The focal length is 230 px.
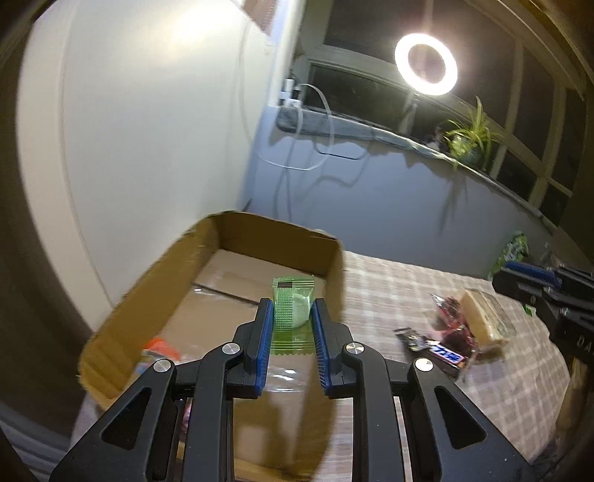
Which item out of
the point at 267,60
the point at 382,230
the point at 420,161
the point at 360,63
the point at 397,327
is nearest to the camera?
the point at 397,327

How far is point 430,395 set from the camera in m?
0.049

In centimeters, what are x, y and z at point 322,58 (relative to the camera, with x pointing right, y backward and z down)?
(16.0, -90.5, -100.6)

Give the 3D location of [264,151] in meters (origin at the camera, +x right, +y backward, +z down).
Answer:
(-0.082, -0.614, -0.275)

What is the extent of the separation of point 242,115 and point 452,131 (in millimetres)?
640

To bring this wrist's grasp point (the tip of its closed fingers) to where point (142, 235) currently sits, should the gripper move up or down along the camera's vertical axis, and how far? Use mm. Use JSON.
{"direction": "up", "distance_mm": 47}

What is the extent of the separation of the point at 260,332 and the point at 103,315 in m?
0.163

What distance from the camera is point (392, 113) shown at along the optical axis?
106.6cm

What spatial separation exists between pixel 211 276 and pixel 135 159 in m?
0.150

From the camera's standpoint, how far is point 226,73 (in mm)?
269

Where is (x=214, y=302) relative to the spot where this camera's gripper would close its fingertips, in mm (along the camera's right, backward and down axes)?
(-80, -91, 23)

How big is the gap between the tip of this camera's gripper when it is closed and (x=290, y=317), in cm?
2.0

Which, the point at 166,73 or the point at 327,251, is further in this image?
the point at 327,251

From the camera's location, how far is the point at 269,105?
1.794ft

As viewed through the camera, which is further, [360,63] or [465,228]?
[360,63]

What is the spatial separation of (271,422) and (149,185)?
0.243 m

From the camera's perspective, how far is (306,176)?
2.132 feet

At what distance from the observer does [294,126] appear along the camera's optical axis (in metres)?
0.563

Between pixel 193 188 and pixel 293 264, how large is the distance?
0.182 metres

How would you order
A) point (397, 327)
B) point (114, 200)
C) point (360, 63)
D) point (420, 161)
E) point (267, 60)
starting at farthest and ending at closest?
point (360, 63)
point (420, 161)
point (267, 60)
point (397, 327)
point (114, 200)

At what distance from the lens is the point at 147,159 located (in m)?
0.180

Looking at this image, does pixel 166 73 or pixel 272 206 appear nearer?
pixel 166 73

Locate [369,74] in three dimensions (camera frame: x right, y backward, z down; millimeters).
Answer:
(422, -939, -948)

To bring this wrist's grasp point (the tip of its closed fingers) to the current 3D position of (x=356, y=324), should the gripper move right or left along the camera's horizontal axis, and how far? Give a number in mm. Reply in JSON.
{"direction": "right", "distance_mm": 70}

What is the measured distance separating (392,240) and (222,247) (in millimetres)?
621

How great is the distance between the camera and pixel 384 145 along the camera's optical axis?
1.854ft

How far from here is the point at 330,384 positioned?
0.215 ft
